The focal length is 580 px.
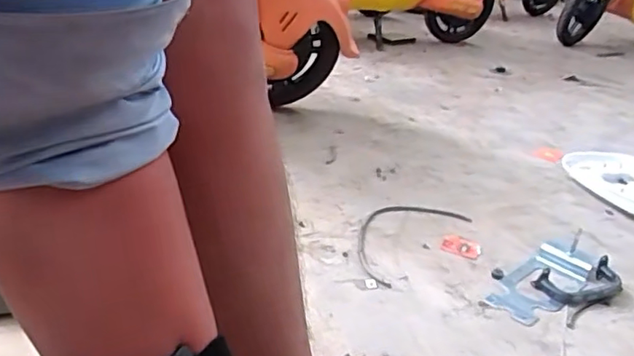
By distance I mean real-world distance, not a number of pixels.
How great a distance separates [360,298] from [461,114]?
106.6 centimetres

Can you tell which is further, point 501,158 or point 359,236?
point 501,158

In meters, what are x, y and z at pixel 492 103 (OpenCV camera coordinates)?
(0.569, -0.241, 1.893)

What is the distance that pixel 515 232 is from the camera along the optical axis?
1136mm

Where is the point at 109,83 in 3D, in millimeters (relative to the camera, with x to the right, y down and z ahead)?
(-91, -42, 257)

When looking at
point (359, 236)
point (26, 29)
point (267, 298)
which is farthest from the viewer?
point (359, 236)

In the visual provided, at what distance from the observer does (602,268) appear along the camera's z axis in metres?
1.006

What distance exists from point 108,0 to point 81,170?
78 mm

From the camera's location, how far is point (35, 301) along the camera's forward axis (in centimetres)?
26.6

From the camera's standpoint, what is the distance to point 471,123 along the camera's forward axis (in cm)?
177.1

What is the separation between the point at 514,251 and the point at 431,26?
182.6 cm

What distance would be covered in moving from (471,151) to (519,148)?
0.131 metres

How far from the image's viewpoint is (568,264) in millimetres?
1031

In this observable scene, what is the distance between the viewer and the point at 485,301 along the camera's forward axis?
92.9cm

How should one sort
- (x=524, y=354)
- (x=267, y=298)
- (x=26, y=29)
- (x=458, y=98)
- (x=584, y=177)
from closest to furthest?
(x=26, y=29), (x=267, y=298), (x=524, y=354), (x=584, y=177), (x=458, y=98)

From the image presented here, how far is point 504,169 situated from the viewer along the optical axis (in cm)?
142.2

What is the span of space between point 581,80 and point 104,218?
2.476 m

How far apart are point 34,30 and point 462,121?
1.666 metres

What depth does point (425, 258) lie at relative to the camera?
40.89 inches

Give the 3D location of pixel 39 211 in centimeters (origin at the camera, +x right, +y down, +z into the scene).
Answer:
(-12.5, 1.5, 26.2)

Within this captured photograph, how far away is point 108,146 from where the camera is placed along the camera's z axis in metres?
0.273

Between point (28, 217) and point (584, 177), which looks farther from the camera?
point (584, 177)
